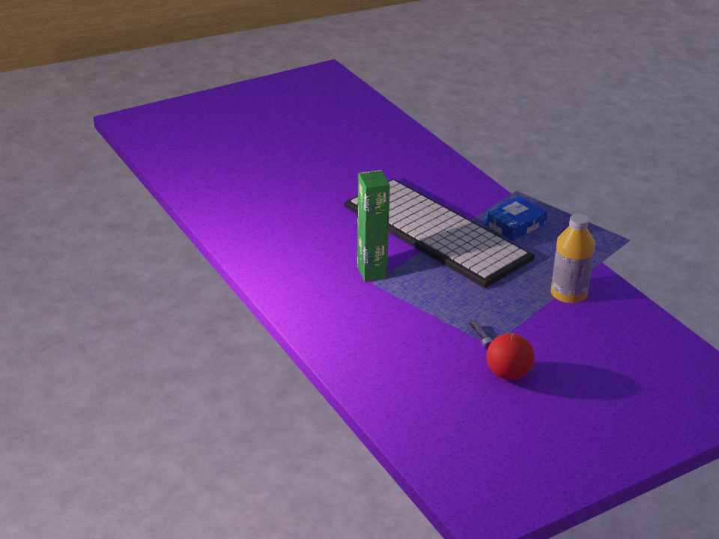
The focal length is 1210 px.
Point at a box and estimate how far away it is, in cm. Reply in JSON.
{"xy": [373, 225], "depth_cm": 202.1}
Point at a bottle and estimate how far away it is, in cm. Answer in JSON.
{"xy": [573, 261], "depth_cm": 199.3}
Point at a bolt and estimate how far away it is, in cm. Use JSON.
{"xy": [481, 335], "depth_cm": 194.5}
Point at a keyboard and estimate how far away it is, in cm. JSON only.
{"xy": [449, 236], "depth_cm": 217.3}
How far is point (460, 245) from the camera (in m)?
2.15
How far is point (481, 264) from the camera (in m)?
2.10
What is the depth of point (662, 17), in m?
5.09
